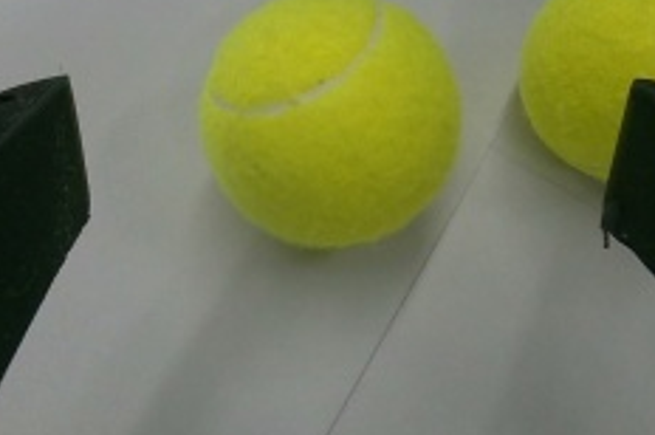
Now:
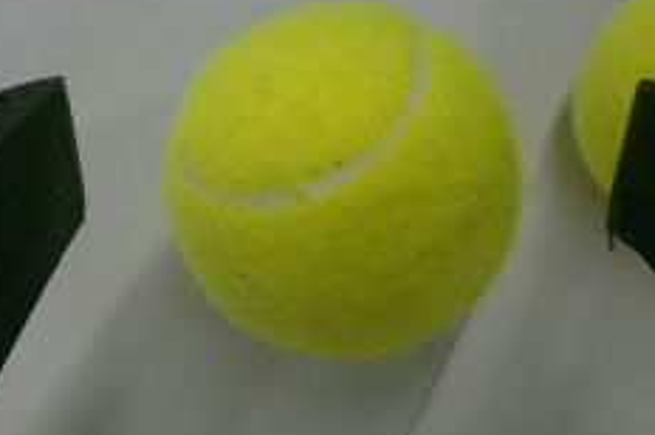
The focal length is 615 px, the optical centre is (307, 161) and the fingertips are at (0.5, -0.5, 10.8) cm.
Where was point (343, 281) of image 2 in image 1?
[325, 163]
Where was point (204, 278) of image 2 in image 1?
[229, 177]
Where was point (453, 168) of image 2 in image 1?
[400, 85]
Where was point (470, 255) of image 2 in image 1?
[416, 151]
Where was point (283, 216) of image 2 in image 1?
[283, 118]
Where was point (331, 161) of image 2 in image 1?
[315, 79]
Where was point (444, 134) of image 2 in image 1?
[394, 63]
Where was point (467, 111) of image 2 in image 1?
[411, 52]
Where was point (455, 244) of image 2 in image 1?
[404, 140]
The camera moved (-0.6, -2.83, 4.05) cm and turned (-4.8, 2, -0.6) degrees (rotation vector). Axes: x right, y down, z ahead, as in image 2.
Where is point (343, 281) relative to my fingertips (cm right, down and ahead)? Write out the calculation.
Same point in image 1: (325, 163)
Lens distortion: small
With the camera's turn undone = (325, 163) rotated by (4.8, -2, 0.6) degrees = (304, 111)
Shift in y = 111 - 281 = -170 px
Pixels from centre = 111 - 161 = -50 px
Depth = (focal length * move down - pixels from centre * move ahead) / shift = (615 * (-2.83) - (-50) * 4.05) / (-170) = (-1740.45 - (-202.5)) / (-170) = -1537.95 / (-170) = 9.0 cm
Right of the camera = (x - centre x) * depth / focal length = (343 - 307) * 9.0 / 615 = 0.5 cm
Down from the camera = (y - centre y) * depth / focal length = (281 - 161) * 9.0 / 615 = 1.8 cm
From the fingertips = (right, down, depth) - fingertips = (0.5, 1.8, 9.0) - (0.5, -0.5, 10.8) = (0.0, 2.3, -1.8) cm
Between the fingers? maybe
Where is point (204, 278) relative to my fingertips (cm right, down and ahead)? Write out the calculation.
Same point in image 1: (229, 177)
Lens distortion: small
With the camera's turn undone = (229, 177) rotated by (4.8, -2, 0.6) degrees = (207, 124)
Shift in y = 124 - 278 = -154 px
Pixels from centre = 124 - 161 = -37 px
Depth = (focal length * move down - pixels from centre * move ahead) / shift = (615 * (-2.83) - (-37) * 4.05) / (-154) = (-1740.45 - (-149.85)) / (-154) = -1590.6 / (-154) = 10.3 cm
Right of the camera = (x - centre x) * depth / focal length = (204 - 307) * 10.3 / 615 = -1.7 cm
Down from the camera = (y - centre y) * depth / focal length = (278 - 161) * 10.3 / 615 = 2.0 cm
From the fingertips = (right, down, depth) - fingertips = (-1.7, 2.0, 10.3) - (0.5, -0.5, 10.8) = (-2.2, 2.5, -0.5) cm
Between the fingers? no
